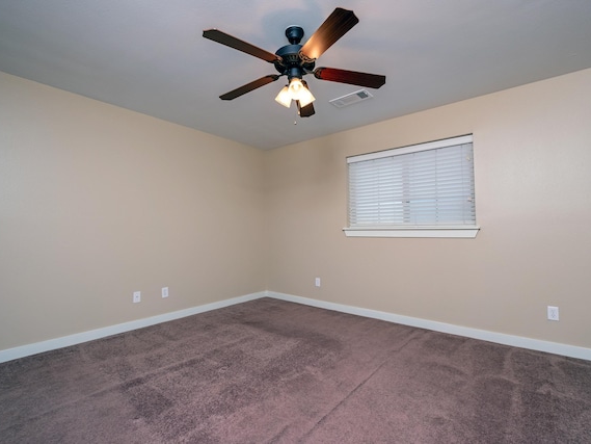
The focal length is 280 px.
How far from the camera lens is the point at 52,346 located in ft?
8.69

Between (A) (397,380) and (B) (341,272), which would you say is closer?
(A) (397,380)

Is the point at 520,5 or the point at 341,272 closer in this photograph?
the point at 520,5

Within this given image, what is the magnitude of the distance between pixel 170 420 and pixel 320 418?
854 mm

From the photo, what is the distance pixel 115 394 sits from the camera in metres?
1.89

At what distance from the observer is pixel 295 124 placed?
11.7 ft

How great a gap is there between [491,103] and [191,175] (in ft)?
11.6

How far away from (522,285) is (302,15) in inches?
114

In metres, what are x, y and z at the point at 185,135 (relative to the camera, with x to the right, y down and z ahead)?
(-1.45, -1.14, 3.74)

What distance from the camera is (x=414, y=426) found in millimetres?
1525

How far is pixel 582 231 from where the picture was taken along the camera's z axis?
2.31 m

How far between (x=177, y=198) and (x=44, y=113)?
1.45m

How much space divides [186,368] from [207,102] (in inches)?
99.4

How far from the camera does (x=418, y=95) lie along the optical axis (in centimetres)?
278

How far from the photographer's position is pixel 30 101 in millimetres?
2603

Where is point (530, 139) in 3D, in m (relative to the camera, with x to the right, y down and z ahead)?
(2.17, -0.76, 2.54)

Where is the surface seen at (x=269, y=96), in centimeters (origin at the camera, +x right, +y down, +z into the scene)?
(-25, -125, 279)

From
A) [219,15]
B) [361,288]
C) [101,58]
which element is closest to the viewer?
[219,15]

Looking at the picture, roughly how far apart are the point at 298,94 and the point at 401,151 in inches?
75.6

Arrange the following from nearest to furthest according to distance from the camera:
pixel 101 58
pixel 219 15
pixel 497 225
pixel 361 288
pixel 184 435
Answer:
1. pixel 184 435
2. pixel 219 15
3. pixel 101 58
4. pixel 497 225
5. pixel 361 288

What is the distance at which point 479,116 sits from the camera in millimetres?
2807

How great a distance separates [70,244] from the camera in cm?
279

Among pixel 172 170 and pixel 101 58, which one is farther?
pixel 172 170
